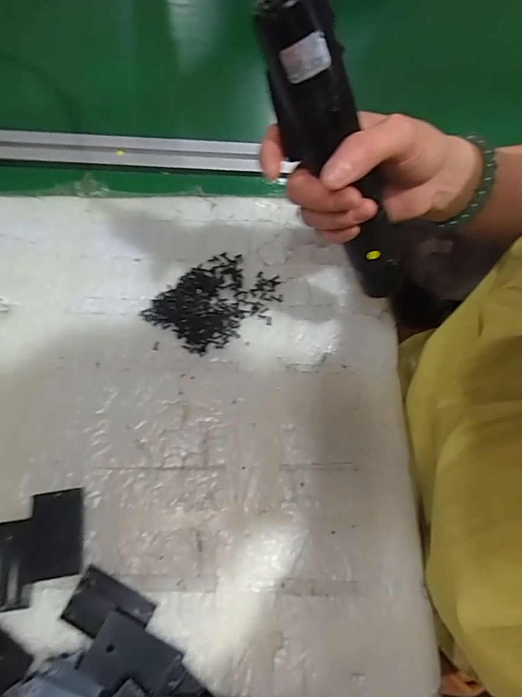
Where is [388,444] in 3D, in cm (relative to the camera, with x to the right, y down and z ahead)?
(10.0, 7.3, 34.9)

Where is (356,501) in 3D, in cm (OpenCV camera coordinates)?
(7.1, 11.2, 33.6)

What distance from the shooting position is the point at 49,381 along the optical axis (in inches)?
14.24

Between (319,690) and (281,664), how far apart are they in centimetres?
2.8

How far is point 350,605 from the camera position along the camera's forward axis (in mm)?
314

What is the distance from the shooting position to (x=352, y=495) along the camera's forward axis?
13.26 inches

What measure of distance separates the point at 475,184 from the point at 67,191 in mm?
373

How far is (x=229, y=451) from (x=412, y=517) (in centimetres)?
14.3

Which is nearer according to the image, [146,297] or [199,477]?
[199,477]

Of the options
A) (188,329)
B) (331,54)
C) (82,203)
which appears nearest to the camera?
(331,54)

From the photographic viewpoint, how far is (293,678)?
0.989 ft

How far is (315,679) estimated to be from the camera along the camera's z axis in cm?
30.2

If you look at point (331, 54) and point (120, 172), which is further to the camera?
point (120, 172)

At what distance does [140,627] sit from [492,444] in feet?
0.81

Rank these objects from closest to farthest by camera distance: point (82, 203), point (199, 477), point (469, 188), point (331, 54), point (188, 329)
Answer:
point (331, 54) → point (469, 188) → point (199, 477) → point (188, 329) → point (82, 203)

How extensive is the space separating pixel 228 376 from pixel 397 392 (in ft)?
0.46

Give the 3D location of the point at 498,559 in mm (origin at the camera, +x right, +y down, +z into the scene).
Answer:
(114, 100, 219)

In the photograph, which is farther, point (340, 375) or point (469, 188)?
point (340, 375)

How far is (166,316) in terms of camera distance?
14.99 inches

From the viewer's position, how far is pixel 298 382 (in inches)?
14.42

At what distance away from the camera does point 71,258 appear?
400 mm

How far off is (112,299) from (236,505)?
20.3cm

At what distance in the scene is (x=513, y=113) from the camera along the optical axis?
0.84m
